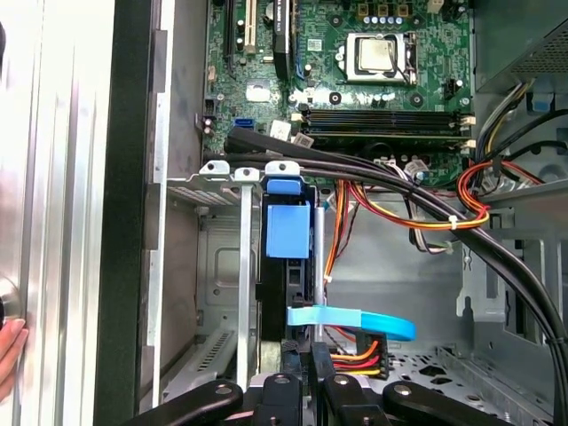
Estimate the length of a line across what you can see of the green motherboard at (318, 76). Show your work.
Physical size ≈ 24.4 cm
Edge pixels: (206, 76), (469, 76)
Size in the image = 469 - 206 = 263 px
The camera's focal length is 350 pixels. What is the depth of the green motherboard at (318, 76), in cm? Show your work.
Distance = focal length · physical size / size in the image = 350 · 24.4 / 263 = 32.5 cm
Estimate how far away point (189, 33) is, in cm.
27.4
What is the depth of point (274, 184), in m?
0.172
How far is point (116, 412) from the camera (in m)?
0.155
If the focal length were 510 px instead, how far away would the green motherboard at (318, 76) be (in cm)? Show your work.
Distance = focal length · physical size / size in the image = 510 · 24.4 / 263 = 47.3 cm
